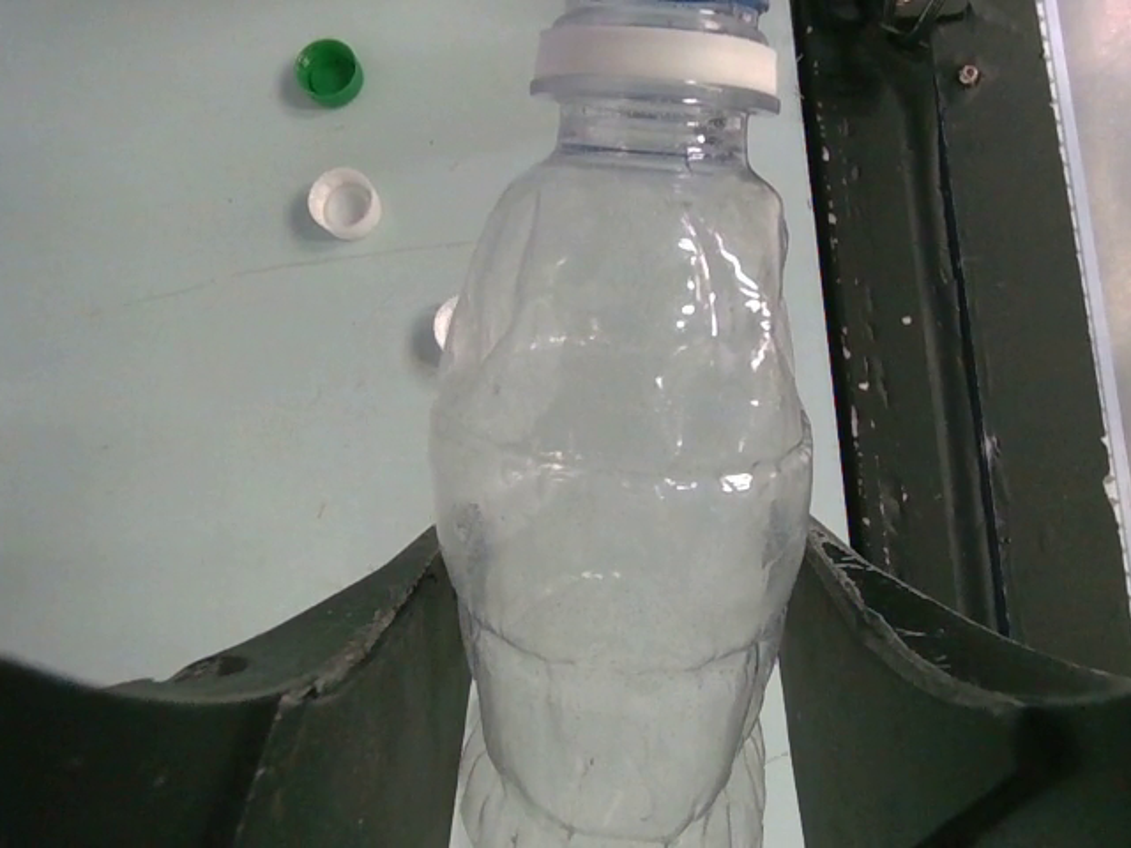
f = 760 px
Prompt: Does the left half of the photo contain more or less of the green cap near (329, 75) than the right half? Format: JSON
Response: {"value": "more"}

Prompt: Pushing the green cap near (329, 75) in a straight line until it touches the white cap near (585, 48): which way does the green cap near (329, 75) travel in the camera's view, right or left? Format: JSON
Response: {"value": "right"}

